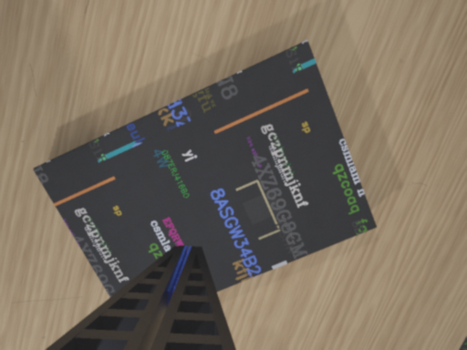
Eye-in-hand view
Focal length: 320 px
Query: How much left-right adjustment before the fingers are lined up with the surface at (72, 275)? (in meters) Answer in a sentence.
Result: Seen from the wrist camera, the surface at (72, 275) is offset from the fingertips by 0.114 meters left.
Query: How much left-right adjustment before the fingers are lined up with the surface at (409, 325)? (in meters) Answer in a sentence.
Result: Seen from the wrist camera, the surface at (409, 325) is offset from the fingertips by 0.169 meters right.
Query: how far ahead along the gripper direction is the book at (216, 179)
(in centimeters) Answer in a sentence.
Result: Projected onto the approach axis, the distance from the fingertips to the book at (216, 179) comes to 9.0 centimeters.
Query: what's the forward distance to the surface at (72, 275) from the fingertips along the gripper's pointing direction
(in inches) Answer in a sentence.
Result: Counting only the direction the gripper points, the surface at (72, 275) is ahead of the jaw tips by 4.2 inches.
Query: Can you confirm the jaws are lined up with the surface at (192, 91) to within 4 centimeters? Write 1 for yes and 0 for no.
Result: 0
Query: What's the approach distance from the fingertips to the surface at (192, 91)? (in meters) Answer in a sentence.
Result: Along the gripper's pointing direction, the surface at (192, 91) lies ahead of the fingertips by 0.107 meters.
